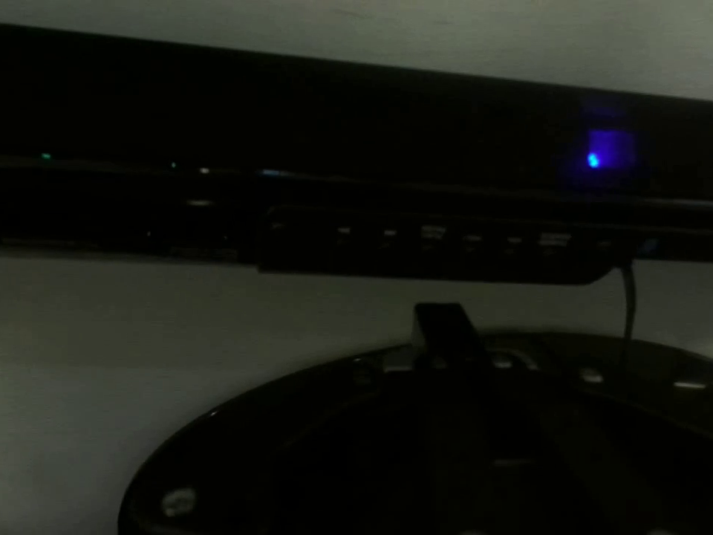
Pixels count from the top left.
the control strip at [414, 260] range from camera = 6.6 inches
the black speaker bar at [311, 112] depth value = 6.5 inches
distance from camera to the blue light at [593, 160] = 6.8 inches
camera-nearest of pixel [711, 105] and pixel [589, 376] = pixel [589, 376]
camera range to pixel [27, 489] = 10.5 inches
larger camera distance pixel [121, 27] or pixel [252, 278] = pixel [252, 278]
